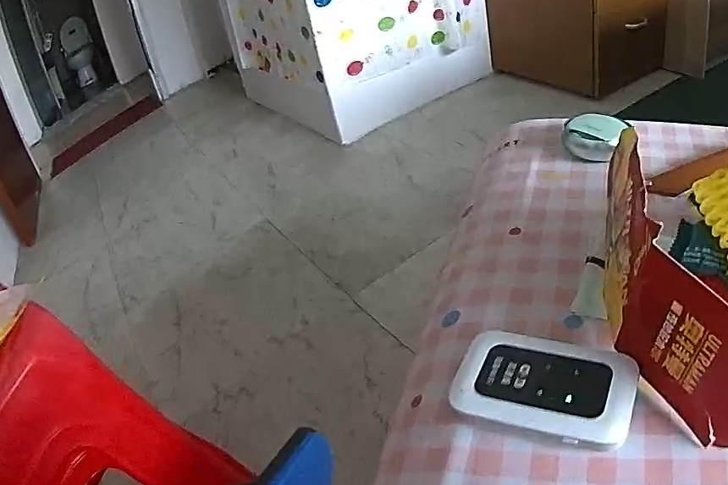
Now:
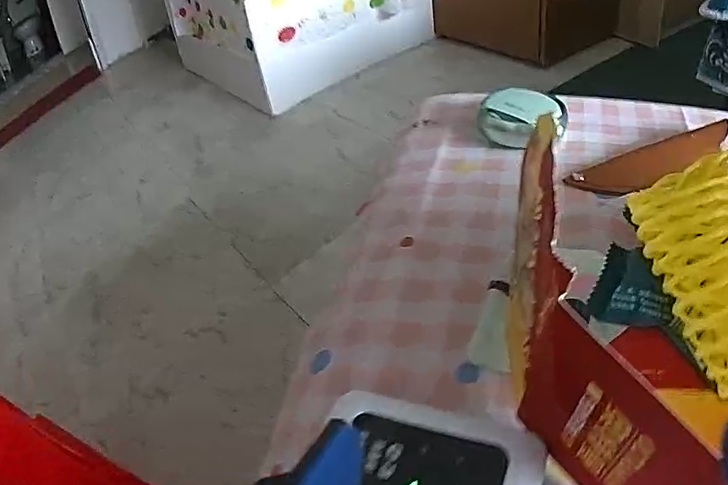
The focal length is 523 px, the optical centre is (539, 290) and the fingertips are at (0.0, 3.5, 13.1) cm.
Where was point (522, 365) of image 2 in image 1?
[620, 305]
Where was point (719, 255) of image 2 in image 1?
out of view
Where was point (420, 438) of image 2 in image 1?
[544, 359]
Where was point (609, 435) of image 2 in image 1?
[687, 341]
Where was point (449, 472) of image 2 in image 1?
[568, 381]
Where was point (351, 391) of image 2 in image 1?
[485, 332]
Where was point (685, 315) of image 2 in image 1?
out of view
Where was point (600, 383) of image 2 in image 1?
[680, 300]
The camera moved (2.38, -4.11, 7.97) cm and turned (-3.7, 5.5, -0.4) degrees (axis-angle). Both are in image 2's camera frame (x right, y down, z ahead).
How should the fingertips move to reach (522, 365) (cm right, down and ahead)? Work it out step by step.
In image 1: (620, 305)
Lens distortion: small
Without the rotation = (620, 305) rotated by (3.7, -5.5, 0.4) degrees = (569, 272)
Shift in y = 272 - 365 = -93 px
Pixels from centre = 272 - 290 = -18 px
Depth = (focal length × move down - pixels from centre × move ahead) / shift = (523 × (-4.11) - (-18) × 7.97) / (-93) = (-2149.53 - (-143.46)) / (-93) = -2006.07 / (-93) = 21.6 cm
Right of the camera = (x - centre x) × depth / focal length = (522 - 539) × 21.6 / 523 = -0.7 cm
Down from the camera = (y - centre y) × depth / focal length = (365 - 290) × 21.6 / 523 = 3.1 cm
From the fingertips = (right, down, depth) - fingertips = (-0.7, 3.1, 21.6) - (0.0, 3.5, 13.1) = (-0.7, -0.4, 8.5) cm
Between the fingers? no
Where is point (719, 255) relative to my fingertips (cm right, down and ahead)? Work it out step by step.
In image 1: out of view, so can't triangulate
Estimated depth ≈ 17.4 cm
Right of the camera ≈ 6.3 cm
Down from the camera ≈ -1.2 cm
From the fingertips = (right, down, depth) - fingertips = (6.3, -1.2, 17.4) - (0.0, 3.5, 13.1) = (6.3, -4.7, 4.3) cm
Between the fingers? no
